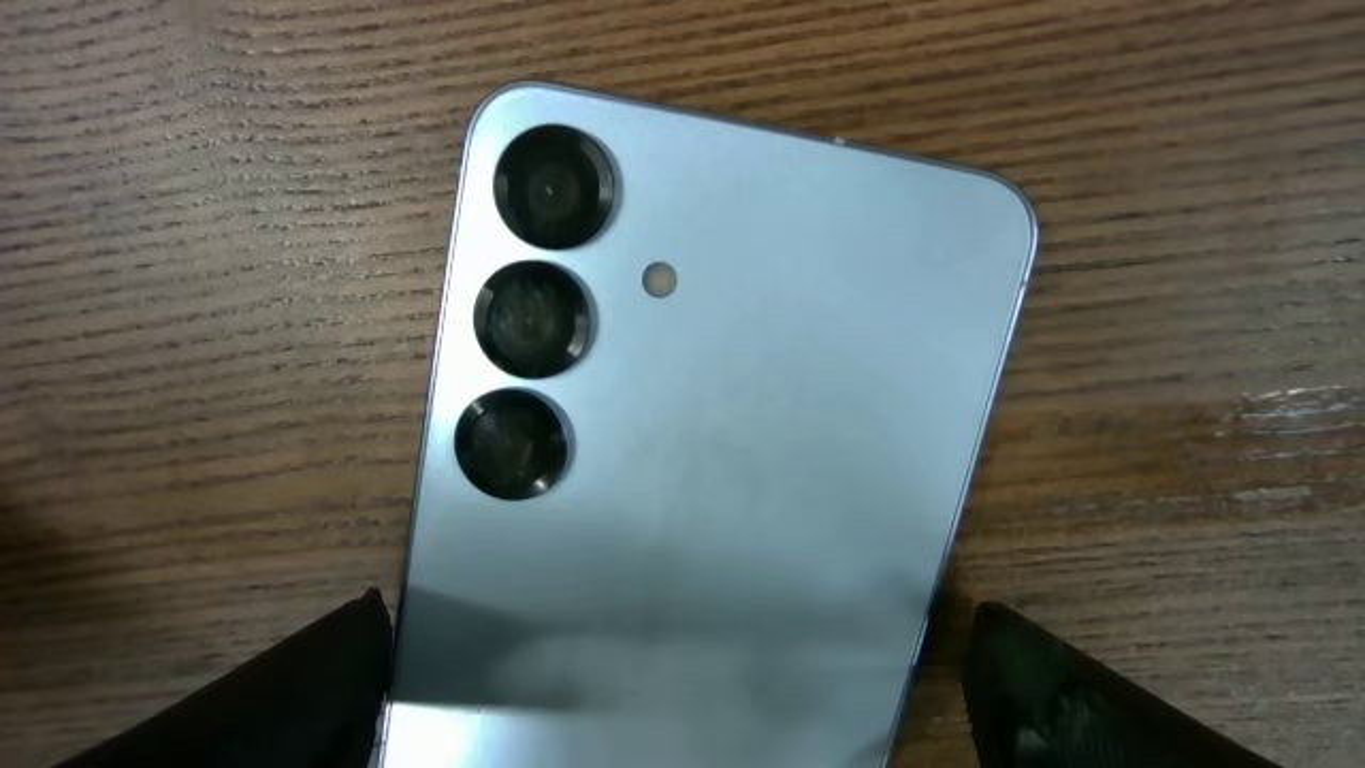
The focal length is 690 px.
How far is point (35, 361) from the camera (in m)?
0.100
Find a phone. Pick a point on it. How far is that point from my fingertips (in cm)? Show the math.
Where the fingertips would meet: at (674, 636), depth ≈ 9.5 cm
Phone: at (732, 297), depth ≈ 8.7 cm
Ahead = object depth - fingertip depth = 8.7 - 9.5 = -0.8 cm
Right of the fingertips ≈ 0.7 cm
Down from the fingertips ≈ -4.5 cm
Distance = sqrt(ahead^2 + right^2 + down^2) = sqrt((-0.8)^2 + 0.7^2 + (-4.5)^2) = 4.6 cm
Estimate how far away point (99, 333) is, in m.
0.099
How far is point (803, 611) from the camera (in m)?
0.094
